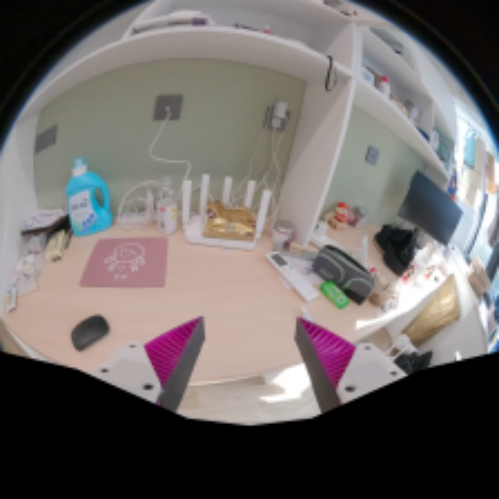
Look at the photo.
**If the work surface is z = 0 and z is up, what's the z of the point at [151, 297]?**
About 0.000 m.

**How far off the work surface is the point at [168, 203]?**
About 0.109 m.

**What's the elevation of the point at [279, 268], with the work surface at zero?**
About 0.019 m.

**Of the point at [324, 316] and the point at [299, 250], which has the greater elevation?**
The point at [299, 250].

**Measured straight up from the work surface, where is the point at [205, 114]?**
About 0.385 m.

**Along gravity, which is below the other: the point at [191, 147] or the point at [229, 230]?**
The point at [229, 230].

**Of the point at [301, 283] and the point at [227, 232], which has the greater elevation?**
The point at [227, 232].

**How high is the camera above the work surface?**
About 0.366 m.

